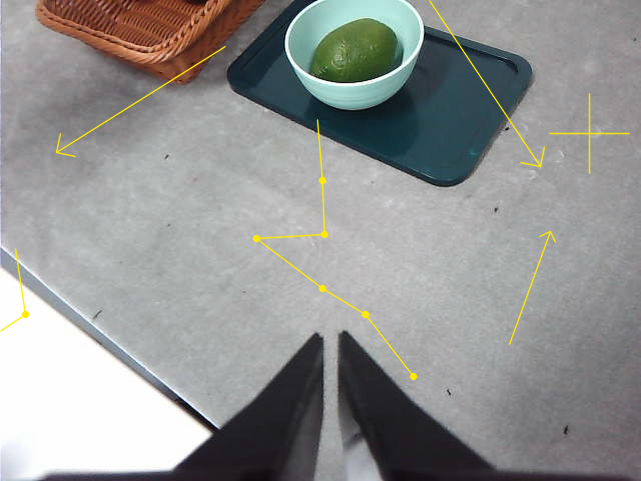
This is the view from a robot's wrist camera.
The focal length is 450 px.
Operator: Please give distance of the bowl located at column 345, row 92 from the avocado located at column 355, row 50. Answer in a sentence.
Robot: The real-world distance between the bowl located at column 345, row 92 and the avocado located at column 355, row 50 is approximately 42 millimeters.
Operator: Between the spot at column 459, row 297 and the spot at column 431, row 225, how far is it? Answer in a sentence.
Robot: In the real scene, the spot at column 431, row 225 and the spot at column 459, row 297 are separated by 63 millimeters, point to point.
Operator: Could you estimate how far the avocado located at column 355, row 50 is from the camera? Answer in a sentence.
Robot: Looking through the camera, the avocado located at column 355, row 50 is about 389 millimeters away.
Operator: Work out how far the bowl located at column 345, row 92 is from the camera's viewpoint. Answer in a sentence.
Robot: The distance between the camera and the bowl located at column 345, row 92 comes out to 377 millimeters.
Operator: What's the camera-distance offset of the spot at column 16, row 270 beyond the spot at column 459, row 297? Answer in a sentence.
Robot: The front-to-back separation from the spot at column 459, row 297 back to the spot at column 16, row 270 is 53 millimeters.
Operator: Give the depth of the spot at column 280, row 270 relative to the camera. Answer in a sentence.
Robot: The spot at column 280, row 270 sits 363 millimeters from the camera.
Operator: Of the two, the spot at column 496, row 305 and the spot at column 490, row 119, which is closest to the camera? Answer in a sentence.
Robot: Out of the spot at column 496, row 305 and the spot at column 490, row 119, closest to the camera is the spot at column 496, row 305.
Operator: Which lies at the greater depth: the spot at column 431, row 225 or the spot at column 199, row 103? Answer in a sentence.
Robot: In terms of distance to the camera, between the spot at column 431, row 225 and the spot at column 199, row 103 the larger belongs to the spot at column 199, row 103.
